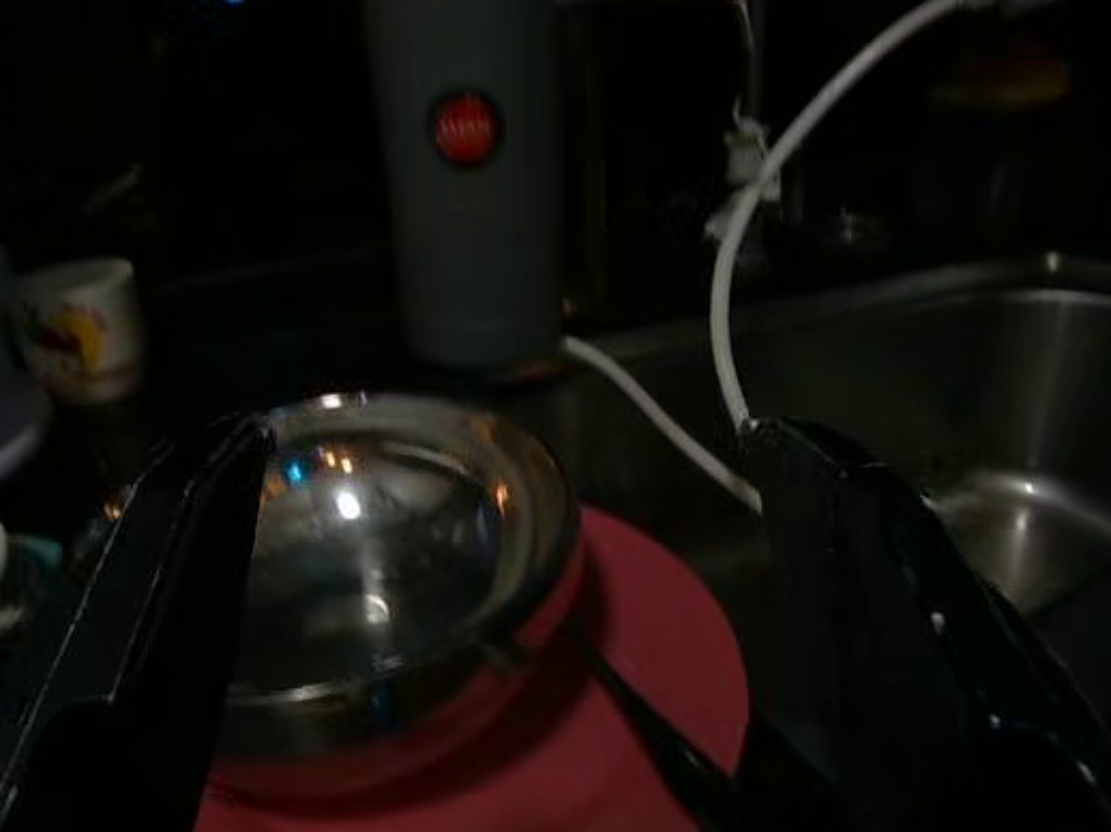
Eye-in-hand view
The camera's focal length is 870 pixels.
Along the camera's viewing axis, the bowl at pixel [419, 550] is 311 mm out.
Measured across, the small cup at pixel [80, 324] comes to 78 mm.
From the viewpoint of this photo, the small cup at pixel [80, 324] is 552 mm away.
